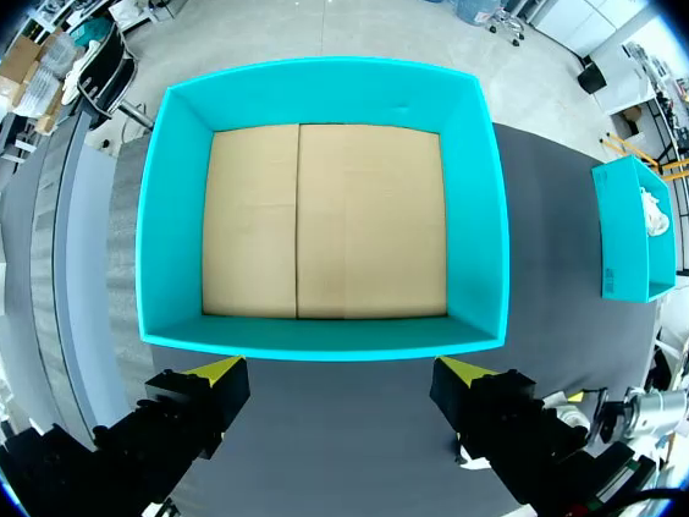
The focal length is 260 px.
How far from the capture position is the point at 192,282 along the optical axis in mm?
311

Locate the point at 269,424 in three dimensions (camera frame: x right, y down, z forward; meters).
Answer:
(-0.119, 0.264, 0.338)

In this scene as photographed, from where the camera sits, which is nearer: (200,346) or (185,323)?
(200,346)

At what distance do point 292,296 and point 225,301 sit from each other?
0.100 meters

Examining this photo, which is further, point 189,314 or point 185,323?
point 189,314

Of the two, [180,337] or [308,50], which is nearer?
[180,337]

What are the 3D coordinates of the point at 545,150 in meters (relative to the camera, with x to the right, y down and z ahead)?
(0.397, -0.214, 0.362)

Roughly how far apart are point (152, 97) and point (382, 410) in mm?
1837

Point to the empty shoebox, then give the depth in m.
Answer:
(319, 92), 0.271 m

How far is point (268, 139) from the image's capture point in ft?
1.122

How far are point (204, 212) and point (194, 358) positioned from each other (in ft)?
0.753

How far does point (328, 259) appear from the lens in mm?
343

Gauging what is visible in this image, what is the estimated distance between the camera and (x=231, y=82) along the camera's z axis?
0.230 meters

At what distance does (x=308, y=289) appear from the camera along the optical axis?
34.1 centimetres

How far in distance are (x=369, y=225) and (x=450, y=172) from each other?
138 mm

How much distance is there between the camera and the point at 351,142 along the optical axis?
348 millimetres

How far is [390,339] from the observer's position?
24.2cm

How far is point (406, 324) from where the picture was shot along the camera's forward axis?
1.001 ft
